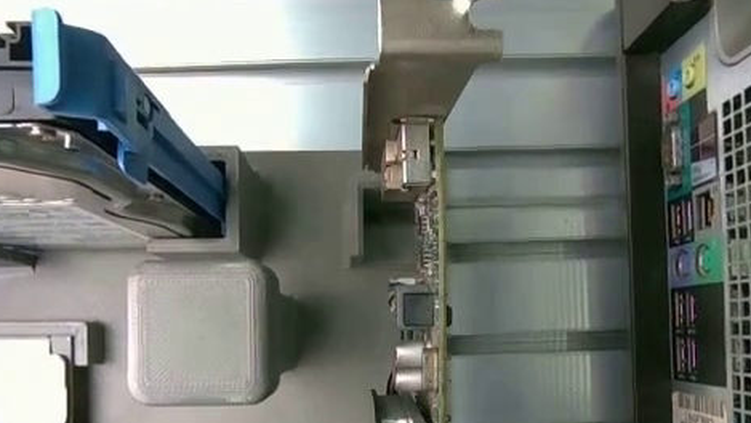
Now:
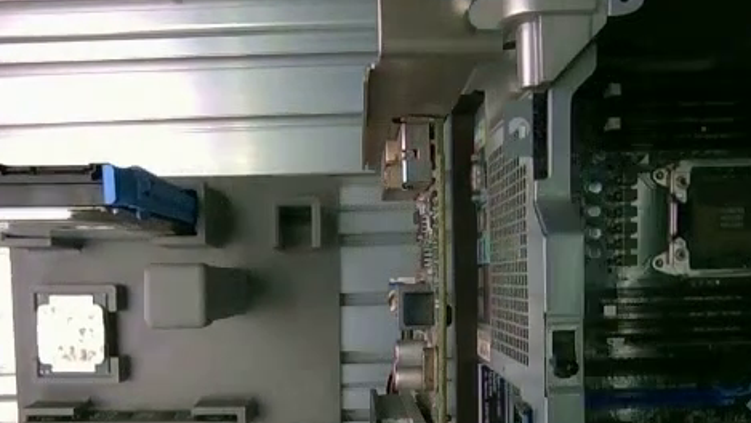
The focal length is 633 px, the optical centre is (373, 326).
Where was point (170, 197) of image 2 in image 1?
[184, 153]
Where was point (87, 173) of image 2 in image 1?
[0, 46]
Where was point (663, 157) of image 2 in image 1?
out of view
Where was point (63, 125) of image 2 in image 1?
hidden
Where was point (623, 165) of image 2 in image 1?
out of view
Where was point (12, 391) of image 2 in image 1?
out of view
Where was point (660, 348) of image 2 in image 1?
out of view
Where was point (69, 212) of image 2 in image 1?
out of view
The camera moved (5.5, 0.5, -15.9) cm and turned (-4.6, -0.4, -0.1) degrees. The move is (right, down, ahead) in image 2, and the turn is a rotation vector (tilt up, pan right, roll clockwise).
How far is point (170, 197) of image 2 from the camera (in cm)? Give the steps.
Same point in image 1: (184, 153)
Lens distortion: small
Corrected for the turn = (184, 153) rotated by (4.6, 0.4, 0.1) degrees = (184, 97)
Shift in y = 97 - 197 = -100 px
Pixels from centre = 97 - 326 = -229 px
Depth = (focal length · move down - pixels from centre · move ahead) / shift = (633 · 0.5 - (-229) · (-15.9)) / (-100) = (316.5 - 3641.1) / (-100) = -3324.6 / (-100) = 33.2 cm
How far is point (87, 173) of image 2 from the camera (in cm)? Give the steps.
Same point in image 1: (0, 46)
Lens distortion: small
Corrected for the turn = (0, 46) rotated by (4.6, 0.4, 0.1) degrees = (-8, -16)
Shift in y = -16 - 173 = -189 px
Pixels from centre = -16 - 326 = -342 px
Depth = (focal length · move down - pixels from centre · move ahead) / shift = (633 · 0.5 - (-342) · (-15.9)) / (-189) = (316.5 - 5437.8) / (-189) = -5121.3 / (-189) = 27.1 cm
